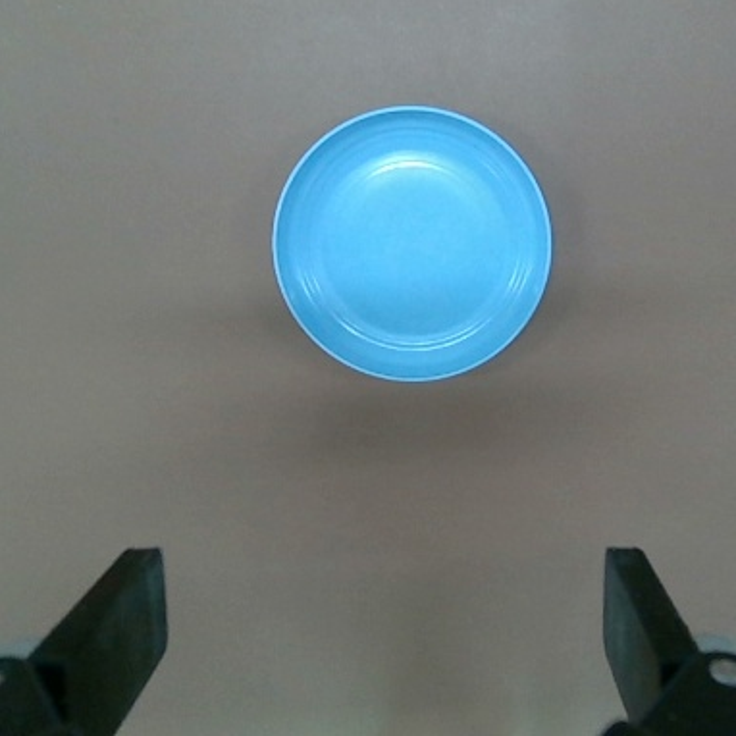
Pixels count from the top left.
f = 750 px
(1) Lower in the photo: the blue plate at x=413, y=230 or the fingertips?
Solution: The fingertips.
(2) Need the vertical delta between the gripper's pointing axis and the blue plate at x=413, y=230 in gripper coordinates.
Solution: Up 6.6 cm.
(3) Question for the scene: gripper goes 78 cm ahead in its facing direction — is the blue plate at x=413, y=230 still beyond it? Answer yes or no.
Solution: No.
